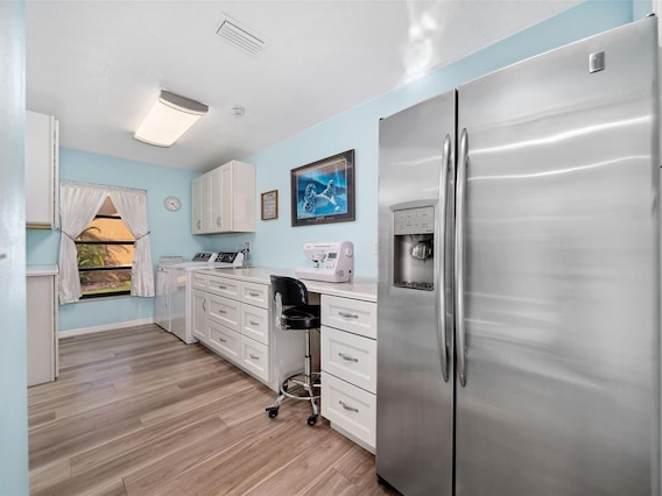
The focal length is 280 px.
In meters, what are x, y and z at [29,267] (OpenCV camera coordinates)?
(-3.25, 0.21, 3.16)

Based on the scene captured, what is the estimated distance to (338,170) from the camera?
264 centimetres

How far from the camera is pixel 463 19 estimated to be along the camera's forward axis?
59.4 inches

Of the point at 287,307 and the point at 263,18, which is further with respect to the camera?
the point at 287,307

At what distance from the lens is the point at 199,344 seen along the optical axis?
3.49m

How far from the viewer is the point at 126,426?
1.90 meters

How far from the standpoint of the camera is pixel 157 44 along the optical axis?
1.81 m

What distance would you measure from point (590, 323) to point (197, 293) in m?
3.52

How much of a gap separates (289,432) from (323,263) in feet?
4.11

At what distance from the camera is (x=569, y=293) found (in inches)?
32.7

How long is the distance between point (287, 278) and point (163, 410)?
136 cm

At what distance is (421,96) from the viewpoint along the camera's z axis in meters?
2.06

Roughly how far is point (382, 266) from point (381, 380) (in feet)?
1.89

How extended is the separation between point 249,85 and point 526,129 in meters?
2.05

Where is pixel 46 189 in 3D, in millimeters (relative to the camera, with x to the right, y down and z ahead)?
(-2527, -523, 2592)

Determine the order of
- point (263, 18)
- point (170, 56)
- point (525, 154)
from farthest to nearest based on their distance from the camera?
point (170, 56), point (263, 18), point (525, 154)

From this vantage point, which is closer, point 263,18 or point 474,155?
point 474,155

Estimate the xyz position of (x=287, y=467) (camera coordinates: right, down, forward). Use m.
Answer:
(-0.23, 1.20, 1.52)

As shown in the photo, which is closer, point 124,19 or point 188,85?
point 124,19

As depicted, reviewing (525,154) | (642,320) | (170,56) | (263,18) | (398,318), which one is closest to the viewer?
(642,320)

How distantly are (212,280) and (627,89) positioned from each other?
10.6ft

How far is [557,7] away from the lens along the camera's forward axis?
4.65 feet

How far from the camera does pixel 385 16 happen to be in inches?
59.9
